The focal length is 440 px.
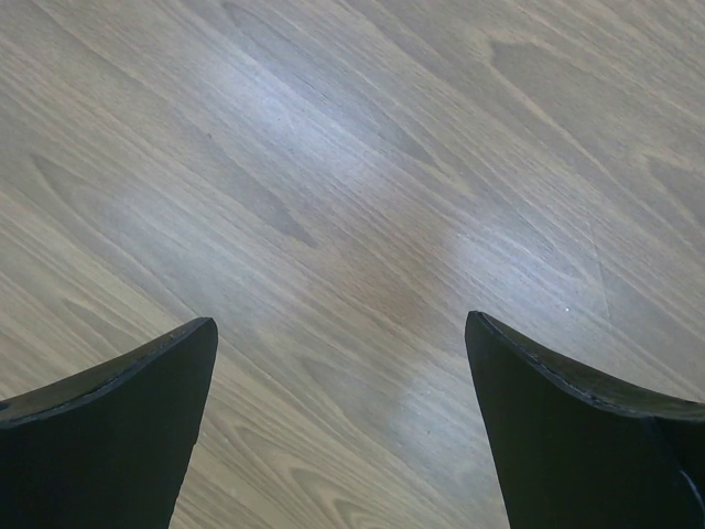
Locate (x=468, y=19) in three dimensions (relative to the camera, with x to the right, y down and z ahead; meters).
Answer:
(0.064, -0.138, 0.240)

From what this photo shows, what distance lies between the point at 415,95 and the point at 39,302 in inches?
11.04

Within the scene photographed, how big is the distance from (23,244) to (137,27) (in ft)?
0.524

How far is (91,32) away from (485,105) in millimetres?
242

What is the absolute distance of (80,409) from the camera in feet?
0.251

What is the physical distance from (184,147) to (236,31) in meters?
0.075

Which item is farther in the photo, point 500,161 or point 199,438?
point 199,438

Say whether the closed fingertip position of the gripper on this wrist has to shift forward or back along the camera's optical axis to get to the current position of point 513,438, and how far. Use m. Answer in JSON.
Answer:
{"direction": "back", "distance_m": 0.043}

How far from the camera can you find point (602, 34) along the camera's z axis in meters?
0.234

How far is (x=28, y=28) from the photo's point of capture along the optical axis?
26.8 centimetres

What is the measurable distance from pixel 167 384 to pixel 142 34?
24.1cm

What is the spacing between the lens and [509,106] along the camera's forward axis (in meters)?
0.244

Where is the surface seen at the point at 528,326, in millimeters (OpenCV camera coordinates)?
(103, 35, 258)

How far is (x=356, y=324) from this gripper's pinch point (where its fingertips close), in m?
0.122

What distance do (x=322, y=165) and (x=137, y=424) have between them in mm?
192

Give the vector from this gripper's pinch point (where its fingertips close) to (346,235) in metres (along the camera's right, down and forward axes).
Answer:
(0.000, -0.039, 0.114)

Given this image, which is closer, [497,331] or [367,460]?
[497,331]

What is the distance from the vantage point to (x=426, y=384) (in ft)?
0.884

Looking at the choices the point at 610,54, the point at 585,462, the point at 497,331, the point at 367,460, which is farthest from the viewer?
the point at 367,460

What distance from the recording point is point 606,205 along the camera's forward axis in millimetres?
245

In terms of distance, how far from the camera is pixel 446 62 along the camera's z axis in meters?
0.244

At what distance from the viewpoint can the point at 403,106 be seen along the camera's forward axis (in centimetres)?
25.0

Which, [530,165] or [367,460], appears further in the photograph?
[367,460]

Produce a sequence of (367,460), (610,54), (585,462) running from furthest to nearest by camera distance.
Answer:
(367,460) > (610,54) > (585,462)

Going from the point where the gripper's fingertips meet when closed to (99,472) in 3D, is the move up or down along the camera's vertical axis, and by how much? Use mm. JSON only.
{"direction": "down", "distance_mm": 20}

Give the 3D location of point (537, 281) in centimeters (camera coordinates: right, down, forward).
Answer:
(10.7, 0.8, 25.4)

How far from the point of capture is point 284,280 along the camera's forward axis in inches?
10.66
